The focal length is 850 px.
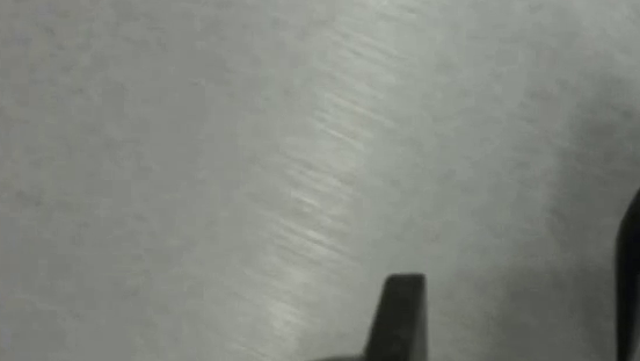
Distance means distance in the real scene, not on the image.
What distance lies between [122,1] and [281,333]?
97mm

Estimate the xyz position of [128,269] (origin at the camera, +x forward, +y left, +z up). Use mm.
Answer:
(253, 52, -25)

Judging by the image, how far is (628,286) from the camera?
0.193 metres

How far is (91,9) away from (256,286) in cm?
8.4

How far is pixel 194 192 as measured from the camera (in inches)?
9.43

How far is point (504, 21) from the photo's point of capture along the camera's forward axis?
0.198 metres

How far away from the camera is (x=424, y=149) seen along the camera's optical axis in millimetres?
213

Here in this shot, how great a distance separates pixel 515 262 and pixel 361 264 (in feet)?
0.136

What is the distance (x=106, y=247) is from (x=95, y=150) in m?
0.028

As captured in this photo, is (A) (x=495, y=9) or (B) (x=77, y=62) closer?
(A) (x=495, y=9)

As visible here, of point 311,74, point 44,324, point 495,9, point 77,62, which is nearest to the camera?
point 495,9

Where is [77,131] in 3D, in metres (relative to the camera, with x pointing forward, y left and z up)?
(0.247, 0.064, 0.013)

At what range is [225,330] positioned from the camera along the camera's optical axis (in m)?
0.247

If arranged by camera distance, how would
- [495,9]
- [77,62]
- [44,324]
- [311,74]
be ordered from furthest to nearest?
1. [44,324]
2. [77,62]
3. [311,74]
4. [495,9]

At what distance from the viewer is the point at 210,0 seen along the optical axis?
22.3cm

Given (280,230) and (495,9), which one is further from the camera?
(280,230)

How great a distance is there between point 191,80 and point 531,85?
0.088 meters

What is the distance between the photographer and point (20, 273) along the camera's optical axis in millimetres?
266

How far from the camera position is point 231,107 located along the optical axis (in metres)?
0.229

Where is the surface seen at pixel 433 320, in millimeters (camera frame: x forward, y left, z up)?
(224, -30, -37)

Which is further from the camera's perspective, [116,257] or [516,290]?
[116,257]

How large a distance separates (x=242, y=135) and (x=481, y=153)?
63 mm

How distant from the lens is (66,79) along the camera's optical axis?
244 mm
